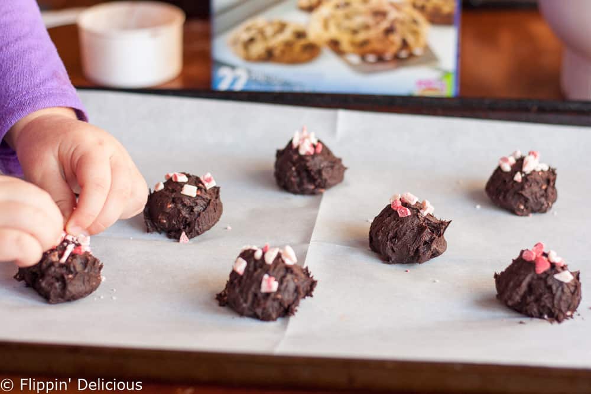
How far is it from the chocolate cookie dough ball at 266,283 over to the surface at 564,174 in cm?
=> Roughly 19.7 cm.
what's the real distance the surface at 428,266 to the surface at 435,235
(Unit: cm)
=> Roughly 1.4 cm.
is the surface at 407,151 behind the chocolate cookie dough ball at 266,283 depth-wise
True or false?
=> True.
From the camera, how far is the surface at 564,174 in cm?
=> Roughly 59.5 cm.
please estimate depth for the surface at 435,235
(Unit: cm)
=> Roughly 52.2 cm.
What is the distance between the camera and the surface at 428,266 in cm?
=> Roughly 52.0 cm.
